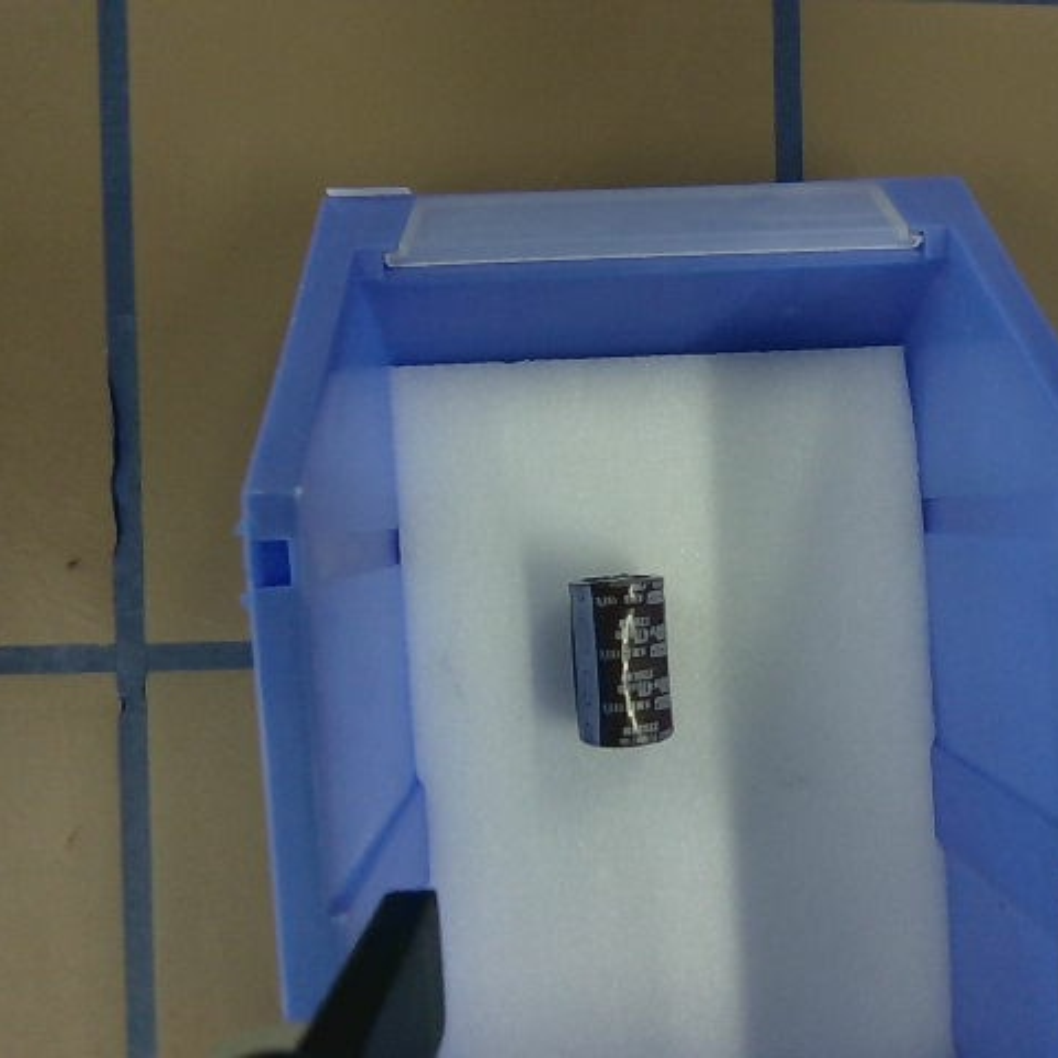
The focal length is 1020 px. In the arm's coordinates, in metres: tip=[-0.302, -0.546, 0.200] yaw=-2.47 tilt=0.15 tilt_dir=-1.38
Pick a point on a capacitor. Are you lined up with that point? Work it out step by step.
Capacitor: at (616, 611)
Spot straight below the gripper: (673, 733)
Error right in the image ≈ -0.018 m
Error up in the image ≈ 0.040 m
Image right, in the arm's axes = (cos(yaw), sin(yaw)) = (cos(-2.47), sin(-2.47)) = (-0.783, -0.622)
Image up, in the arm's axes = (-sin(yaw), cos(yaw)) = (0.622, -0.783)
Move = error right × image right + error up × image up = -0.018 × (-0.783, -0.622) + 0.040 × (0.622, -0.783) = (0.039, -0.020) m
New position = tip + move = (-0.302, -0.546) + (0.039, -0.020) = (-0.263, -0.566) m
Length of the move = √(0.039² + (-0.020)²) = 0.044 m
Lined up (within 0.02 m)? 0.044 ≥ 0.02, so no
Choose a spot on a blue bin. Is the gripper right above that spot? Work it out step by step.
Blue bin: at (891, 263)
Spot straight below the gripper: (673, 733)
Error right in the image ≈ 0.068 m
Error up in the image ≈ 0.145 m
Image right, in the arm's axes = (cos(yaw), sin(yaw)) = (cos(-2.47), sin(-2.47)) = (-0.783, -0.622)
Image up, in the arm's axes = (-sin(yaw), cos(yaw)) = (0.622, -0.783)
Move = error right × image right + error up × image up = 0.068 × (-0.783, -0.622) + 0.145 × (0.622, -0.783) = (0.037, -0.156) m
New position = tip + move = (-0.302, -0.546) + (0.037, -0.156) = (-0.265, -0.702) m
Length of the move = √(0.037² + (-0.156)²) = 0.160 m
Lined up (within 0.02 m)? 0.160 ≥ 0.02, so no
